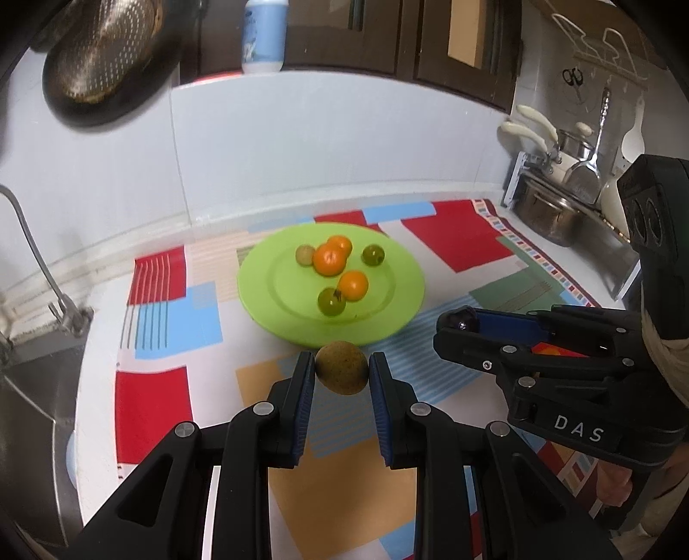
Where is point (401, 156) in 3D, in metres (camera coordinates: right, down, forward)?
(0.105, -0.238, 0.412)

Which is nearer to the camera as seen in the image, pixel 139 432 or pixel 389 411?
pixel 389 411

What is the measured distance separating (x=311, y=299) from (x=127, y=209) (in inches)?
11.89

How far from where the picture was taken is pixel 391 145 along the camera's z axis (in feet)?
1.28

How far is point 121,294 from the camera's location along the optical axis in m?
0.28

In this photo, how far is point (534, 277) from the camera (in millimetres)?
365

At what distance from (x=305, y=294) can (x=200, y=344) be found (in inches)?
5.07

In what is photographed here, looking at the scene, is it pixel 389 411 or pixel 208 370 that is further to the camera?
pixel 208 370

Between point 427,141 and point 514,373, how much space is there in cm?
45.1

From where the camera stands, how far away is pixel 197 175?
0.981 ft

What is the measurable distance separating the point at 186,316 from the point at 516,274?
47.7cm

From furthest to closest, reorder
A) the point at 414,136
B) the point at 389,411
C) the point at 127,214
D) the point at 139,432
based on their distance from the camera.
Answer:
1. the point at 414,136
2. the point at 127,214
3. the point at 139,432
4. the point at 389,411

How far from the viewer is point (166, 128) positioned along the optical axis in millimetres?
233

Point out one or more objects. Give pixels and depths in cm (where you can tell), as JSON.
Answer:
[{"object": "patchwork cloth", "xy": [164, 310], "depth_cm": 26.5}, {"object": "small green fruit", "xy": [332, 302], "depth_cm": 26.0}, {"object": "perforated metal colander", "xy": [103, 48]}, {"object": "green plate", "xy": [401, 276], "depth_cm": 31.6}, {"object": "brownish-green fruit", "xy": [342, 367], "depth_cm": 11.5}, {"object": "table", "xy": [99, 345]}]

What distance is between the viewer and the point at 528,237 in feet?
1.57

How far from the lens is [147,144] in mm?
233

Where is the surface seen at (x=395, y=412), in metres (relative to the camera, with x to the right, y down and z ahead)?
(0.018, 0.040, 0.080)

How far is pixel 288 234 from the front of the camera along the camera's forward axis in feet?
1.18
